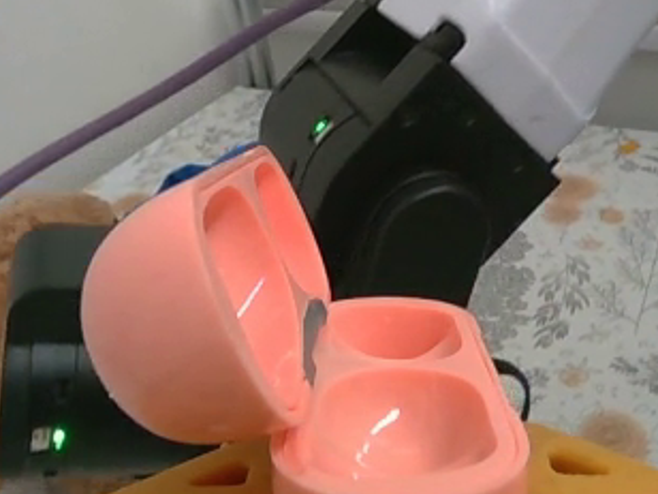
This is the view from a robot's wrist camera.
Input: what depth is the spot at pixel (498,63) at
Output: 215 millimetres
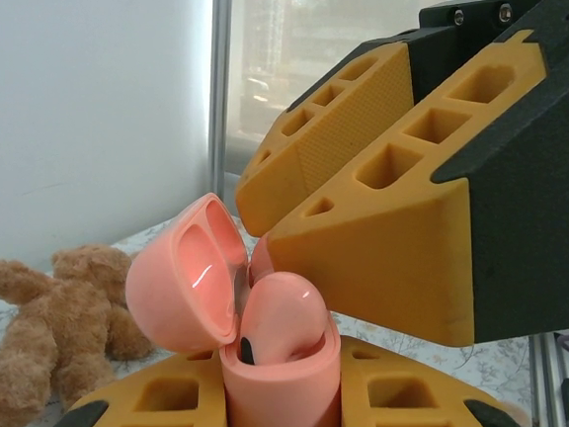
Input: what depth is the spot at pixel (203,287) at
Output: 73 millimetres
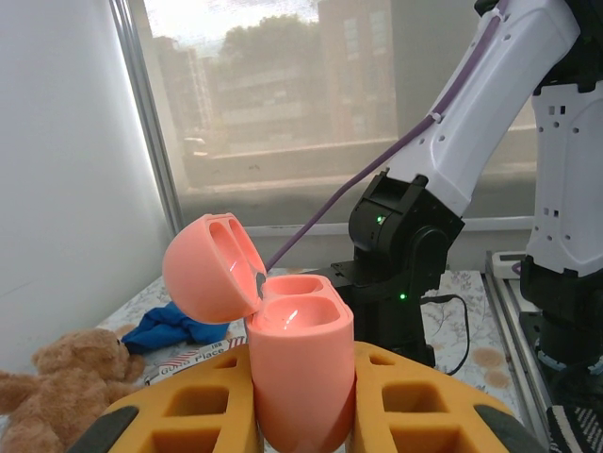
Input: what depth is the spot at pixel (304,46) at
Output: 774 millimetres
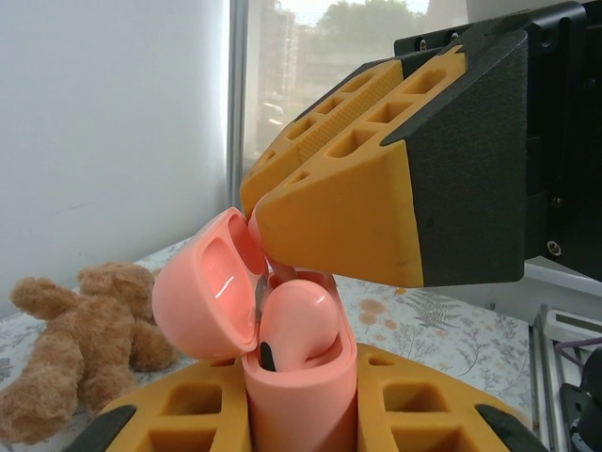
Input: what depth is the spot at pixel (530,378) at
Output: 524 millimetres
